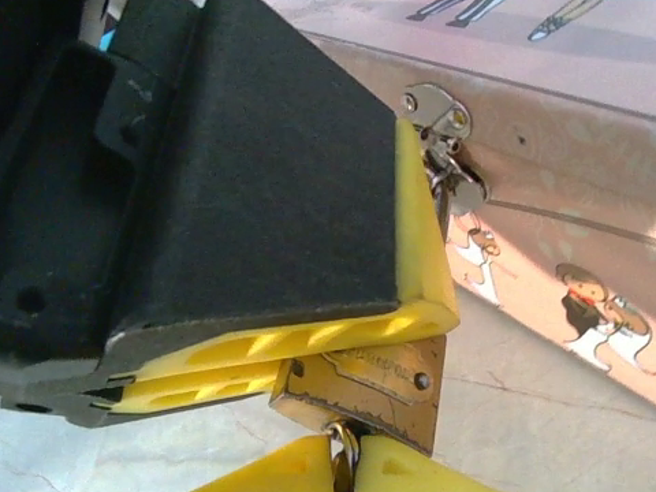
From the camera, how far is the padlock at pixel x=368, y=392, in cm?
About 9.1 centimetres.
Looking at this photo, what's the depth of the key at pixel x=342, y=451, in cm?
About 8.3 centimetres.
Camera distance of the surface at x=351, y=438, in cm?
About 8.8 centimetres.
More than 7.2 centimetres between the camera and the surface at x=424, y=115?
Yes.
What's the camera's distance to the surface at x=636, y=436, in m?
About 0.136 metres.
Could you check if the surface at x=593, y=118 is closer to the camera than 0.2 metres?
Yes.
